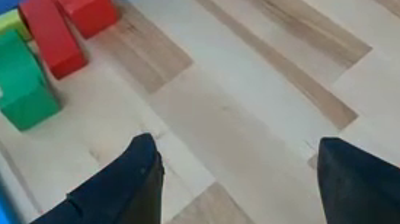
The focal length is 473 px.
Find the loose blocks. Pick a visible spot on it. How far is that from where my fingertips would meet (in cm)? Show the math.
Where the fingertips would meet: pixel (240, 162), depth ≈ 11.0 cm
Loose blocks: pixel (40, 11), depth ≈ 34.7 cm
Forward = object depth − fingertip depth = 34.7 − 11.0 = 23.7 cm
Right of the fingertips ≈ -12.6 cm
Down from the fingertips ≈ -7.0 cm
Distance = √(forward² + right² + down²) = √(23.7² + (-12.6)² + (-7.0)²) = 27.7 cm
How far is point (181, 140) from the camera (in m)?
0.283
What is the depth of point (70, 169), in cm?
28.4
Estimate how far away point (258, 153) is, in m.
0.270
